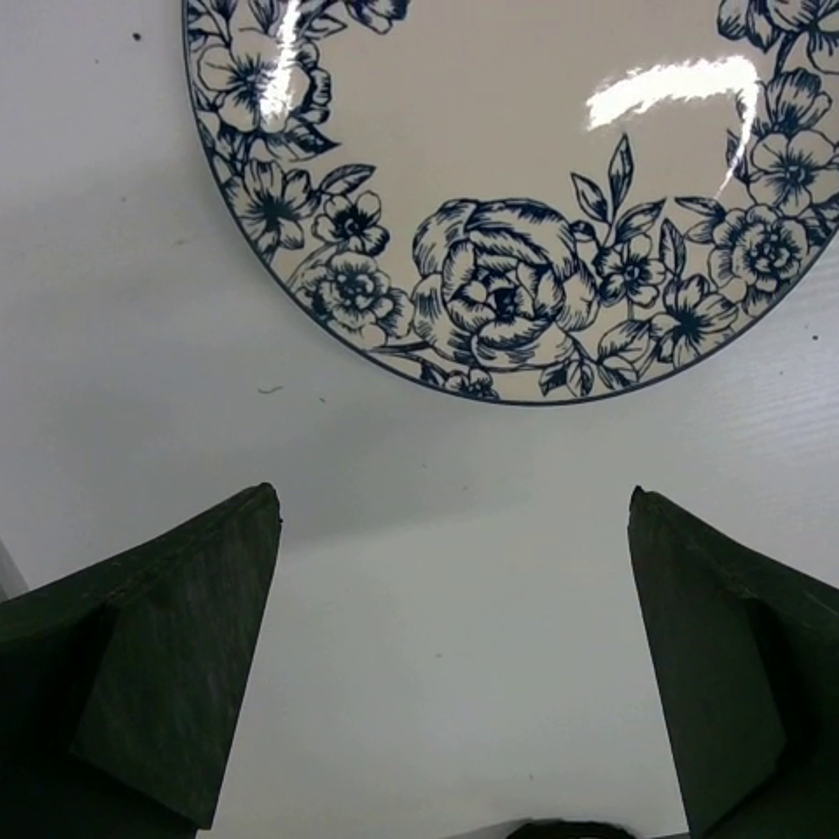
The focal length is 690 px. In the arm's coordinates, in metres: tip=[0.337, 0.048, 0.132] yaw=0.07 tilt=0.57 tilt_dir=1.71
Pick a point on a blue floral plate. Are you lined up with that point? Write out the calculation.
Blue floral plate: at (532, 159)
Going straight down, the gripper lands at: (474, 390)
Offset right in the image ≈ 0.019 m
Offset up in the image ≈ 0.077 m
Image right, in the arm's axes = (cos(yaw), sin(yaw)) = (cos(0.07), sin(0.07)) = (0.998, 0.070)
Image up, in the arm's axes = (-sin(yaw), cos(yaw)) = (-0.070, 0.998)
Move = offset right × image right + offset up × image up = 0.019 × (0.998, 0.070) + 0.077 × (-0.070, 0.998) = (0.014, 0.078) m
Target = tip + move = (0.337, 0.048) + (0.014, 0.078) = (0.351, 0.126) m
Length of the move = √(0.014² + 0.078²) = 0.079 m
Lined up (within 0.02 m)? 0.079 ≥ 0.02, so no
